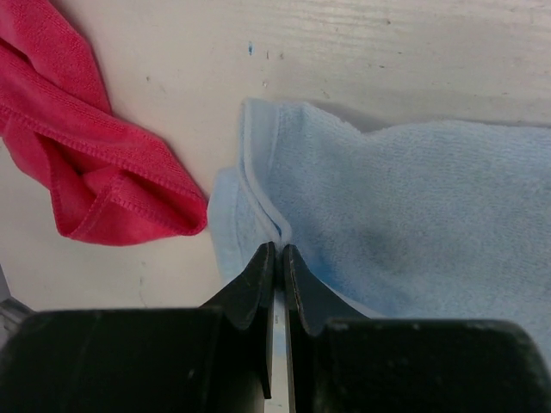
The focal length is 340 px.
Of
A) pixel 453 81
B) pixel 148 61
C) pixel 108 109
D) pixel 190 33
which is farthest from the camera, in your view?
pixel 108 109

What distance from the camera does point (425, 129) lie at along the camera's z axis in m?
0.141

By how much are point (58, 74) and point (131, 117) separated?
50 millimetres

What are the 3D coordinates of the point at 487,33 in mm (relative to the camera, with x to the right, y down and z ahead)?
(80, -70, 131)

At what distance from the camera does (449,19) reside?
13.4 cm

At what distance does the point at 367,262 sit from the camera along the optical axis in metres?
0.170

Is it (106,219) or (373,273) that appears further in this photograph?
(106,219)

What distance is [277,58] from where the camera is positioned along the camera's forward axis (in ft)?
0.562

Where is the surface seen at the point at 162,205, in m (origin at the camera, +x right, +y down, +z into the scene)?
(-0.080, -0.004, 0.224)

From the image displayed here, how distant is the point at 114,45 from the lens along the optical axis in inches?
8.46

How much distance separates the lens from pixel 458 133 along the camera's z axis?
137 mm

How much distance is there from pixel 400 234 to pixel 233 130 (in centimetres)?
11.0

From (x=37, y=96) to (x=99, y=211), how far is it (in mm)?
83

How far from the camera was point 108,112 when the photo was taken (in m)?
0.233

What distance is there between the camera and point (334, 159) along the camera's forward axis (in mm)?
160

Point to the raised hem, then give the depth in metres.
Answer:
(258, 185), 0.163 metres

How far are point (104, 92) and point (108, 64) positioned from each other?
0.060ft

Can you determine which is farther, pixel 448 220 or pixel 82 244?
pixel 82 244
